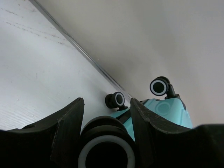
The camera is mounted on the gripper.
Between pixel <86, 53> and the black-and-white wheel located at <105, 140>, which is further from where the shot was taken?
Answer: pixel <86, 53>
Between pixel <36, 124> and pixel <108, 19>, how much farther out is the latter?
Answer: 310 millimetres
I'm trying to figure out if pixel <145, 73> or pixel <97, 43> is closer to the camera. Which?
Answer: pixel <97, 43>
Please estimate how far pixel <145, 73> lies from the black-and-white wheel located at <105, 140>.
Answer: 457 millimetres
